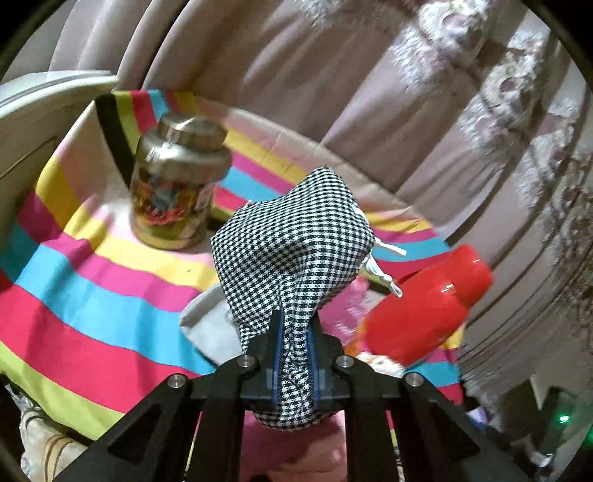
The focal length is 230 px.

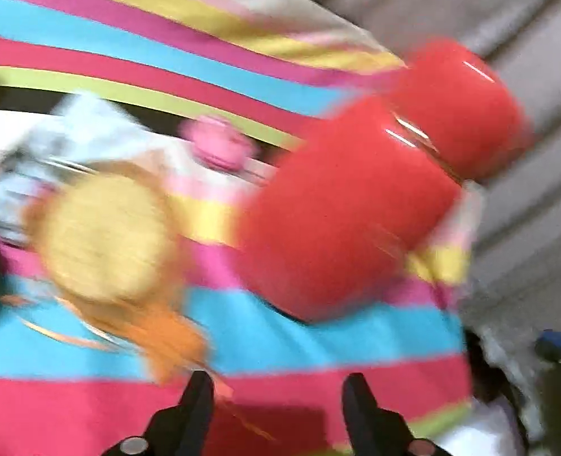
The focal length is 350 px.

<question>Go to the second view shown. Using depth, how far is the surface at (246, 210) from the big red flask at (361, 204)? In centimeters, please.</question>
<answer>Around 10.0 centimeters.</answer>
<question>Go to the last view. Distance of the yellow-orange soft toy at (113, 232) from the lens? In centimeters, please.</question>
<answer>Estimated at 18.7 centimeters.</answer>
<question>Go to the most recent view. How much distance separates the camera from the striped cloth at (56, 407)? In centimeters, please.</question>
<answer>Roughly 14.0 centimeters from the viewpoint.</answer>
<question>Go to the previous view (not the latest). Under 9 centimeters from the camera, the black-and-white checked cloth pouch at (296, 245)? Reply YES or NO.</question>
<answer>NO</answer>
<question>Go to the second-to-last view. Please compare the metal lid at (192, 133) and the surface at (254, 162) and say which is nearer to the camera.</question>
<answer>The metal lid at (192, 133), I think.</answer>
